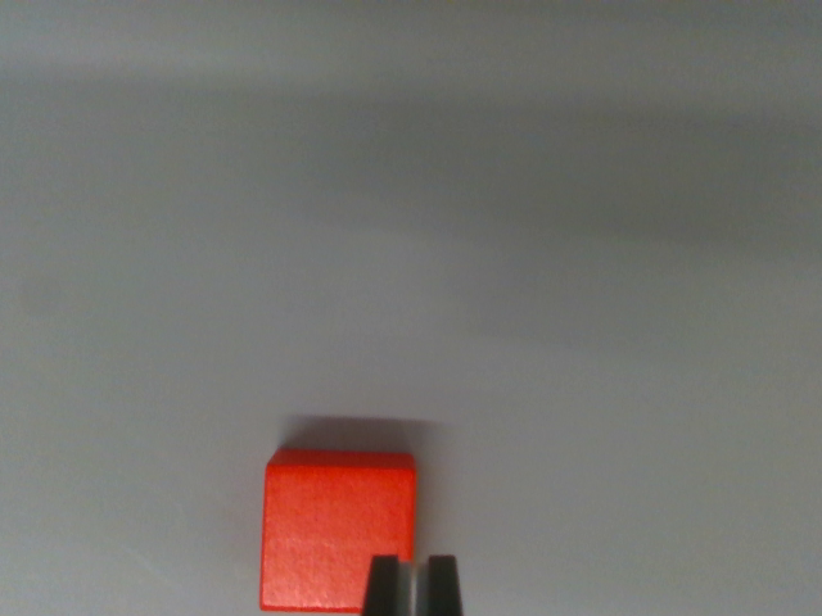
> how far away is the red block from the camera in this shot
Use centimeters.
23.2 cm
